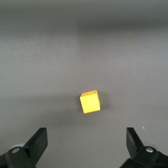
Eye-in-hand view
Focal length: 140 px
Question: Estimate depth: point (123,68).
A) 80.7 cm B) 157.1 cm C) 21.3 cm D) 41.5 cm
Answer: D

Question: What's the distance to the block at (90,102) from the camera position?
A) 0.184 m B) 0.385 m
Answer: B

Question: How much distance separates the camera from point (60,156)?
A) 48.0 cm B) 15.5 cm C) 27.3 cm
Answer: A

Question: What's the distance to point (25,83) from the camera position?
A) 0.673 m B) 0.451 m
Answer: B

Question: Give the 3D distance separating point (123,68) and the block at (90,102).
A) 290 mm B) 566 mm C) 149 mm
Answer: C

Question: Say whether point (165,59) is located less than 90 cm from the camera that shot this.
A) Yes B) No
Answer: A

